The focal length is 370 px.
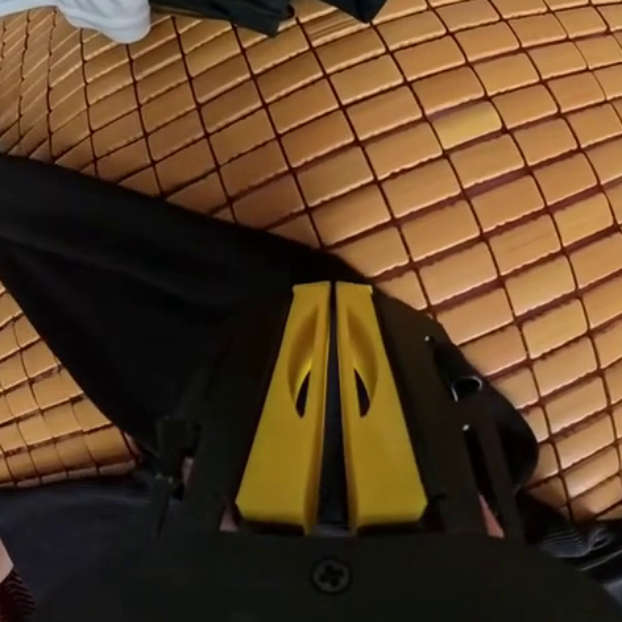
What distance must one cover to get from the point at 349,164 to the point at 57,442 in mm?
352

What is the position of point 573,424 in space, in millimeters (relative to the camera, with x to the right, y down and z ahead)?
(187, 86, 217)

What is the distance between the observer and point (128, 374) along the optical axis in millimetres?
263

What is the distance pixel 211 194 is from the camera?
0.253 meters

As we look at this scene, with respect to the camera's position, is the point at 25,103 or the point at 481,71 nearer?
the point at 481,71

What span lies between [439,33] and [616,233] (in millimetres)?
198

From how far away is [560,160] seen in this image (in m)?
0.207

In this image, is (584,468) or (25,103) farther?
(25,103)

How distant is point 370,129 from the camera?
0.230 metres

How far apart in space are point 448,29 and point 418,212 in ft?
0.496

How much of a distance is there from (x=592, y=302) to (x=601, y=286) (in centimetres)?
1.4

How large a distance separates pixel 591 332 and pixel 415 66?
228 millimetres

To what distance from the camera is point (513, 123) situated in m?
0.212

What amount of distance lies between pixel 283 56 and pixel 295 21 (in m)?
0.035

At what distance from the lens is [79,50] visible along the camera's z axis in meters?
0.271

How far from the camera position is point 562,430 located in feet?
0.719

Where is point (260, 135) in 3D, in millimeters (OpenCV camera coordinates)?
(-38, -125, 244)

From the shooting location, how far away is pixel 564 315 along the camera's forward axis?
0.214m

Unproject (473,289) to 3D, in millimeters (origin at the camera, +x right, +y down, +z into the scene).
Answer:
(106, -13, 226)

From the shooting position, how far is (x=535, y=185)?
211mm

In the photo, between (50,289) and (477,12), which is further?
(50,289)
